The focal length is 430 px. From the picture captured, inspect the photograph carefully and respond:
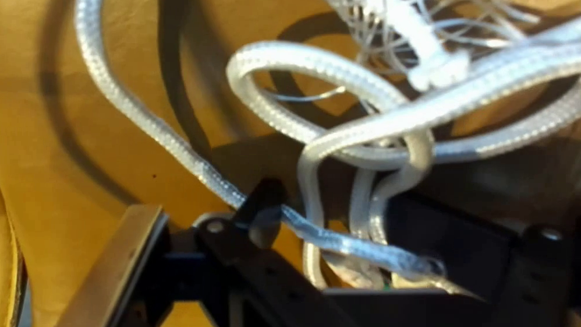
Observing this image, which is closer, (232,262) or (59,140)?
(232,262)

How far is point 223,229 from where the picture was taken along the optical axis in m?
0.12

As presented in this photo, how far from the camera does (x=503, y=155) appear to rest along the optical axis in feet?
0.43

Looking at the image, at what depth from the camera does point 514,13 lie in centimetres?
10.7

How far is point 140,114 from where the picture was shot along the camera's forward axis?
141 mm

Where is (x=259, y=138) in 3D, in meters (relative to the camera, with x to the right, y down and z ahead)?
(-0.010, -0.009, 0.144)

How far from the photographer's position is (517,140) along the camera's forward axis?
120mm

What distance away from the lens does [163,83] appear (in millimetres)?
139

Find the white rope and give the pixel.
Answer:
(375, 126)

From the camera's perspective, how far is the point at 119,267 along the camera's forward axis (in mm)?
100

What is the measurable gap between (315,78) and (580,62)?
0.212 ft

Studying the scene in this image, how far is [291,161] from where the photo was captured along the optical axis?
5.78 inches

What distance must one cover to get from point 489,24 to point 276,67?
0.06 m

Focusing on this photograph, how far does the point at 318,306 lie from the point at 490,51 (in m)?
0.08

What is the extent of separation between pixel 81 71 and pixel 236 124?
5.9cm

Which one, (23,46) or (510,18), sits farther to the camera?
(23,46)

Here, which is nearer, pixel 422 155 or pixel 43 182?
pixel 422 155

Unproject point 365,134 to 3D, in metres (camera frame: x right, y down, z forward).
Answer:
(0.021, -0.008, 0.122)
